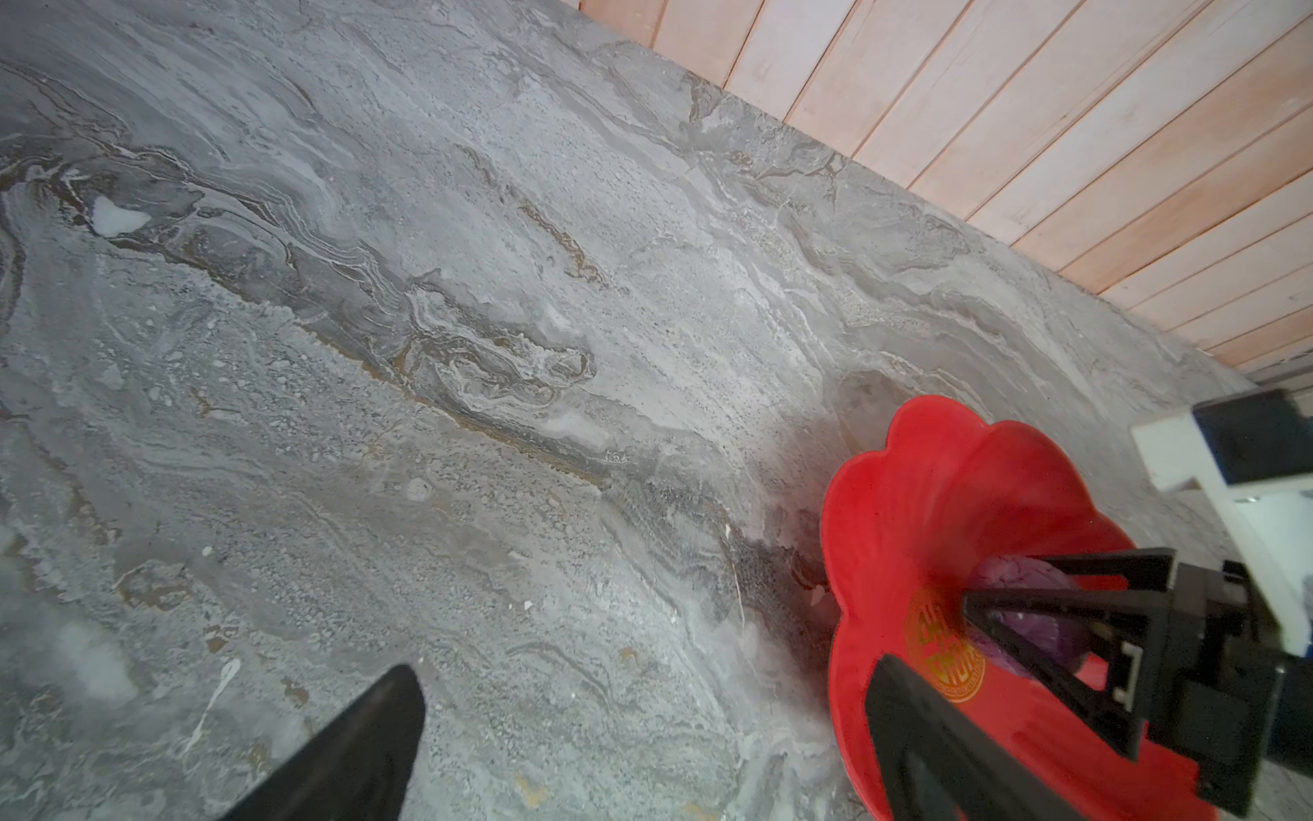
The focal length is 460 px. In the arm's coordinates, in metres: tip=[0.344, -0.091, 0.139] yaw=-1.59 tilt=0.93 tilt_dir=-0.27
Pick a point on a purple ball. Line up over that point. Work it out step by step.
Purple ball: at (1023, 575)
Spot straight below the gripper: (547, 666)
Gap right in the picture ≈ 0.246 m
Gap up in the picture ≈ 0.039 m
Picture right, in the arm's axes = (cos(yaw), sin(yaw)) = (cos(-1.59), sin(-1.59)) = (-0.019, -1.000)
Picture up, in the arm's axes = (-sin(yaw), cos(yaw)) = (1.000, -0.019)
Move = gap right · picture right + gap up · picture up = 0.246 · (-0.019, -1.000) + 0.039 · (1.000, -0.019) = (0.034, -0.247) m
Goal = tip + move = (0.344, -0.091) + (0.034, -0.247) = (0.378, -0.338) m
Length of the move = √(0.034² + (-0.247)²) = 0.249 m
Lined up to begin with (within 0.02 m)? 0.249 ≥ 0.02, so no
